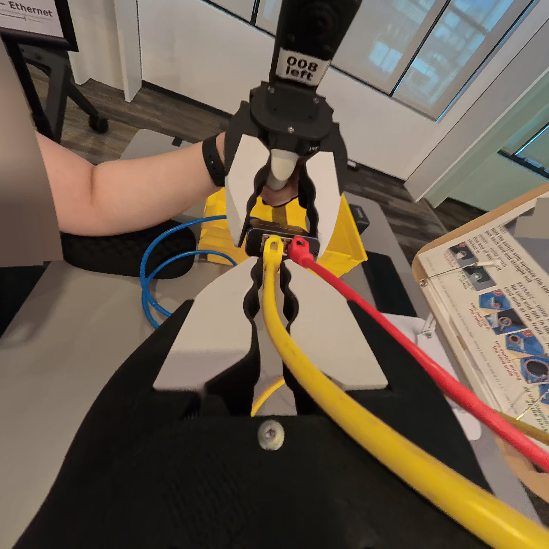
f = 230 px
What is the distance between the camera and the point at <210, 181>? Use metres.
The depth is 0.306 m.
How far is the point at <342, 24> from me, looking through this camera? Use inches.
I'd estimate 5.7 in.
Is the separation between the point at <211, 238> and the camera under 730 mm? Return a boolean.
true
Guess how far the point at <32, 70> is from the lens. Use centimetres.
It's about 175.8 cm away.
